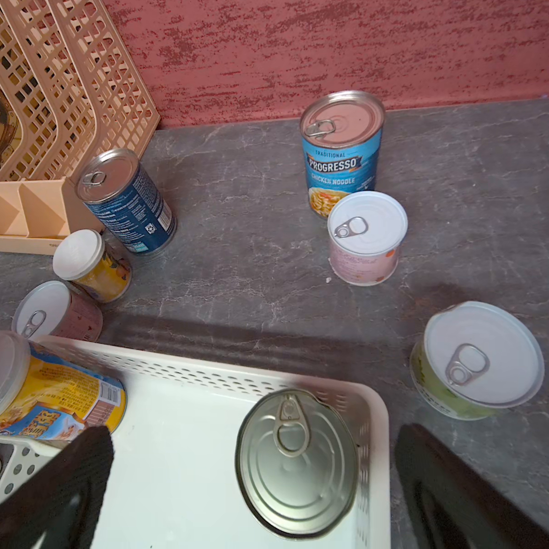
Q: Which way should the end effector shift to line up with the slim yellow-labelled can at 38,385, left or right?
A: Left
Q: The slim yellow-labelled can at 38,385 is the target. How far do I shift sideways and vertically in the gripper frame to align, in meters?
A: Left 0.165 m and down 0.095 m
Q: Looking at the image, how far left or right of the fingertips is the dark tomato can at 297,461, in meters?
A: Right 0.028 m
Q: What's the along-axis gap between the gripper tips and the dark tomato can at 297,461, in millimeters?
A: Around 55 mm
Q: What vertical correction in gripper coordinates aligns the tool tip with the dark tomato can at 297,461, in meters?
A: Down 0.091 m
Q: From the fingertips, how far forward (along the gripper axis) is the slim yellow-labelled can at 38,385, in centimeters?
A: Around 11.3 cm
